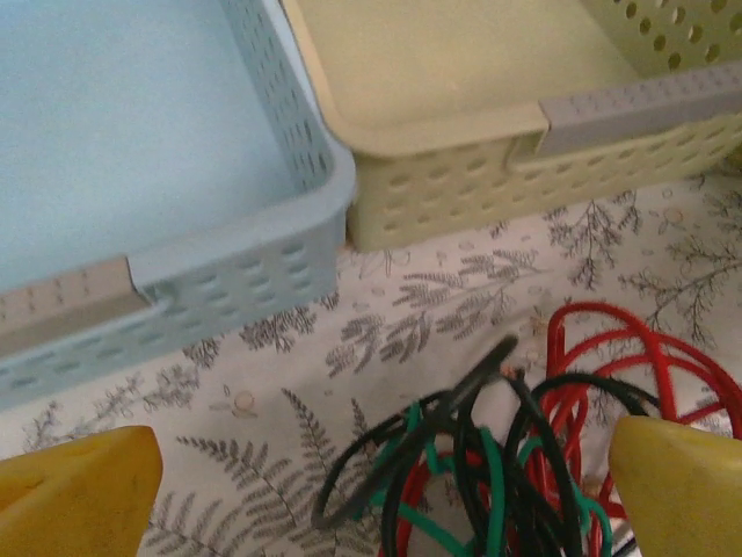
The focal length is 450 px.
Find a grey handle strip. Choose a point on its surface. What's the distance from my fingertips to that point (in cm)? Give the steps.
Where the fingertips would meet: pixel (383, 444), depth ~ 9.4 cm
Grey handle strip: pixel (650, 107), depth ~ 14.0 cm
Forward = object depth - fingertip depth = 14.0 - 9.4 = 4.6 cm
Right of the fingertips ~ 8.5 cm
Down from the fingertips ~ -8.8 cm
Total distance = sqrt(forward**2 + right**2 + down**2) = sqrt(4.6**2 + 8.5**2 + (-8.8)**2) = 13.1 cm
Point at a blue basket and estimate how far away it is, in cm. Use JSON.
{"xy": [166, 142], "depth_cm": 23.4}
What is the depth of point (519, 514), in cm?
11.0
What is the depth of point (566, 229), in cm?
21.8
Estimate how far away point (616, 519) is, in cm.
16.2
